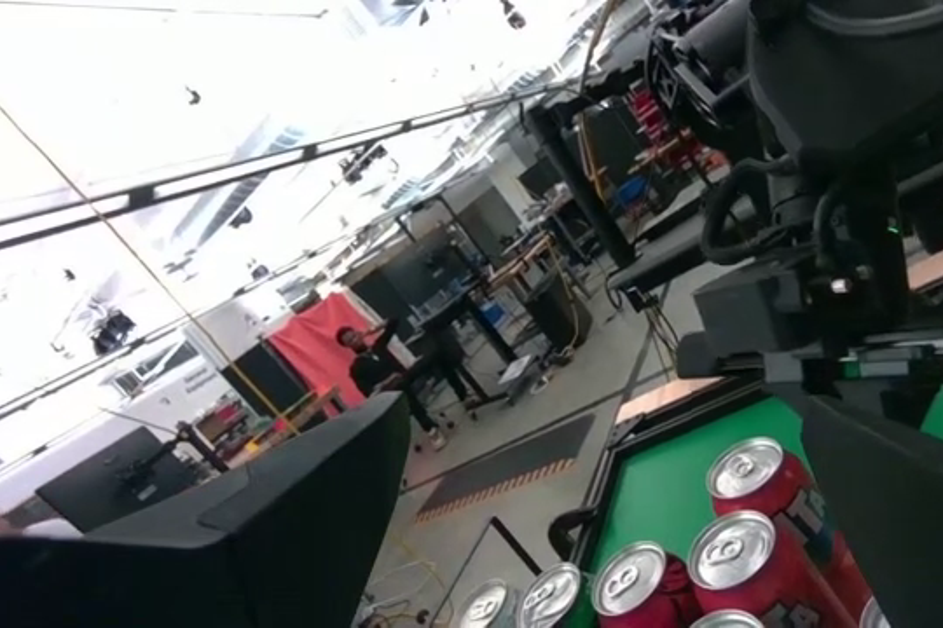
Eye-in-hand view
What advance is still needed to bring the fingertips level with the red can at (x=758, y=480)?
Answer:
approximately 19.7 centimetres
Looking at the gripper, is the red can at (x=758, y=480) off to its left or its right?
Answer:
right
